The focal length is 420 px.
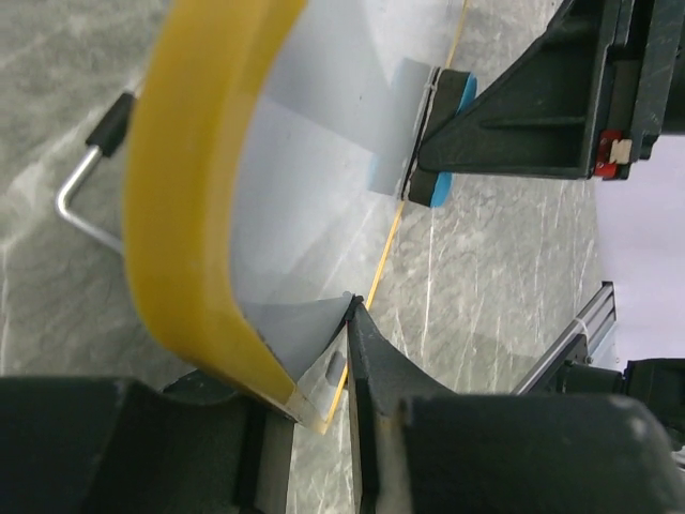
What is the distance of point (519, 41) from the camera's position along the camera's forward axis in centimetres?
44.8

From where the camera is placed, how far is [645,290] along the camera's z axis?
0.68 meters

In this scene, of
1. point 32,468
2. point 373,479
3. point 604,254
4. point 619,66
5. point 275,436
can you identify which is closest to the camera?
point 32,468

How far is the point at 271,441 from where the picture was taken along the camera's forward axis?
8.2 cm

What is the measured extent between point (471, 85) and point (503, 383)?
31.4 cm

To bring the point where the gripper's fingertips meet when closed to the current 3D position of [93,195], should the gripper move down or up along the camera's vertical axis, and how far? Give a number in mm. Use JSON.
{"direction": "up", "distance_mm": 43}

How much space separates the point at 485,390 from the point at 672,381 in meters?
0.20

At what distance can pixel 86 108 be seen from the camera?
16.2 cm

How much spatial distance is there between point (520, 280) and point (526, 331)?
0.193 feet

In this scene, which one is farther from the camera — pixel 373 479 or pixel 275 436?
pixel 275 436

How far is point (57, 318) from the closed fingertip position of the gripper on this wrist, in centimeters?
10.1

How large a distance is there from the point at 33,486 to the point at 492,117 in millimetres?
214

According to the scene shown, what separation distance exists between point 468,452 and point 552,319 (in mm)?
553

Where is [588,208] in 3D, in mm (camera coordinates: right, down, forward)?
(370, -77, 623)

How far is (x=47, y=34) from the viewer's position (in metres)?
0.15

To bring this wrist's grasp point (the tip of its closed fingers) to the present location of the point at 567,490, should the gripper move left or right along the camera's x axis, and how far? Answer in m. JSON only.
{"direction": "right", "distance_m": 0.022}

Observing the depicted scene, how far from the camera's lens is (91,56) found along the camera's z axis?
0.16 metres

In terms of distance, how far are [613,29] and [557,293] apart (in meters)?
0.43

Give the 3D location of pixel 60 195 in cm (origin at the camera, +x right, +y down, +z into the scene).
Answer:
(-10.5, -2.4, 15.6)

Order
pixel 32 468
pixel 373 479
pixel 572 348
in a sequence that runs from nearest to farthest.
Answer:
pixel 32 468, pixel 373 479, pixel 572 348

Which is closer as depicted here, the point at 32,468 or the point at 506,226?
the point at 32,468

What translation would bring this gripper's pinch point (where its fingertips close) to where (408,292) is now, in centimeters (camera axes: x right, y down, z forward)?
(5.5, 0.7, 15.9)

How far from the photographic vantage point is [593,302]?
0.65 meters

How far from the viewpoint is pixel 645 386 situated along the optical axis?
43.5cm

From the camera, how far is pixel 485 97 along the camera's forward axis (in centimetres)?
20.2

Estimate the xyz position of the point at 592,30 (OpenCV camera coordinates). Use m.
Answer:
(0.104, -0.095, 0.171)

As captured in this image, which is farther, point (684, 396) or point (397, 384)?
point (684, 396)
